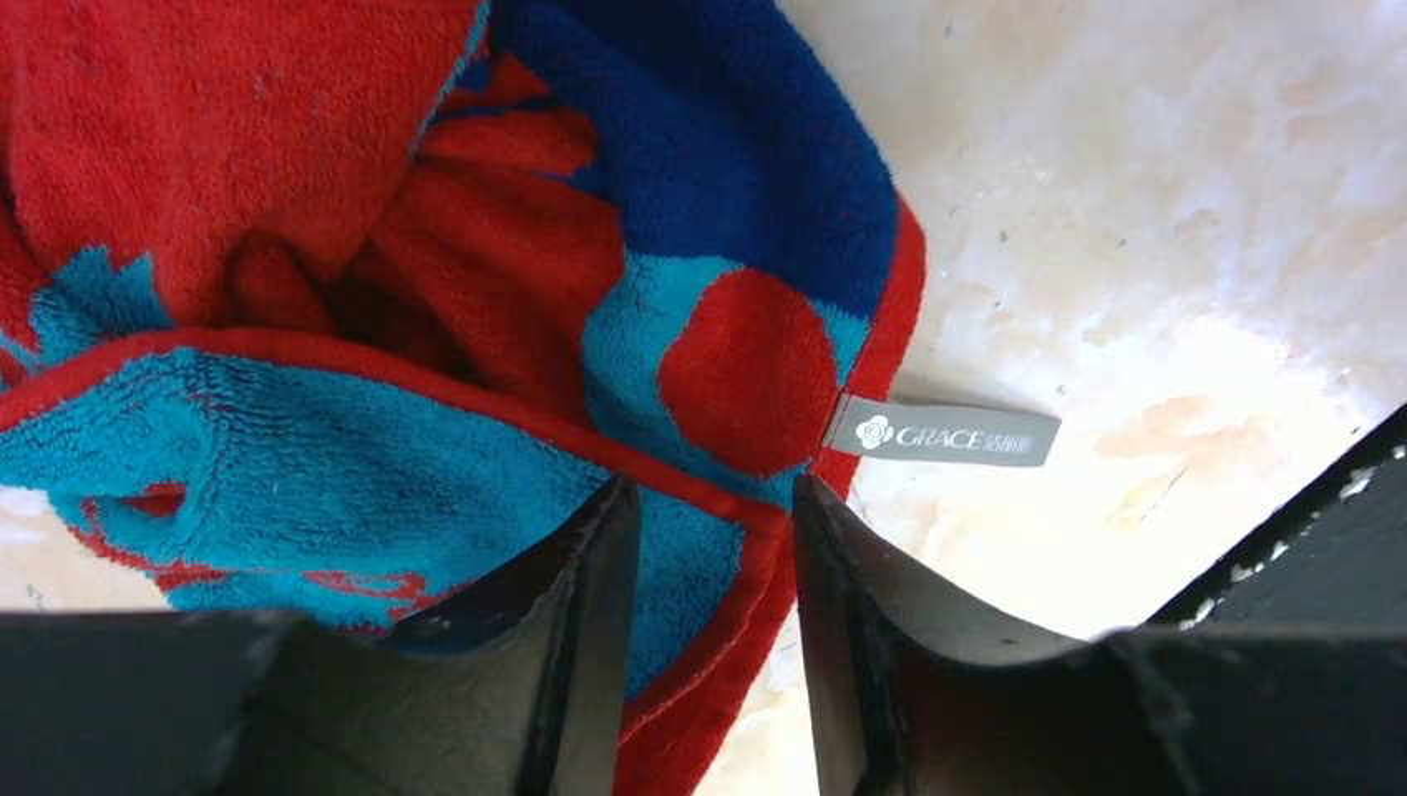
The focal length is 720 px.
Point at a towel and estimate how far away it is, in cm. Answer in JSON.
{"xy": [452, 256], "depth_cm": 13.4}
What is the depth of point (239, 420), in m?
0.119
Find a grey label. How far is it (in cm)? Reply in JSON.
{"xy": [939, 431], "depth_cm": 16.9}
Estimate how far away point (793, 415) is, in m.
0.148
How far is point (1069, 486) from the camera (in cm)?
17.5
